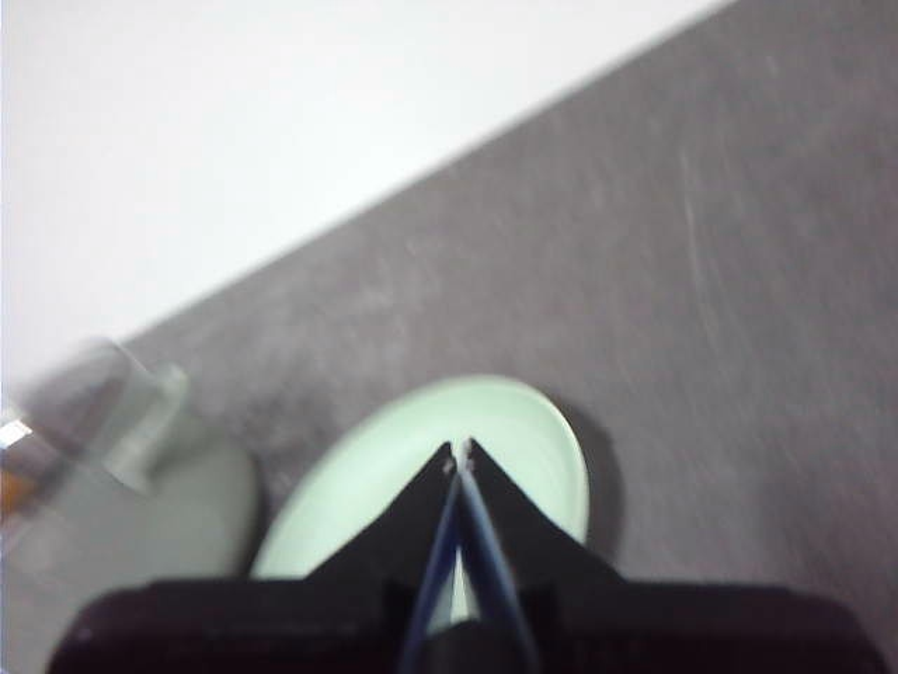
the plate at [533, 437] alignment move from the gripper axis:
2 inches right; 4 inches down.
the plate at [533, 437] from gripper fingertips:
9 inches.
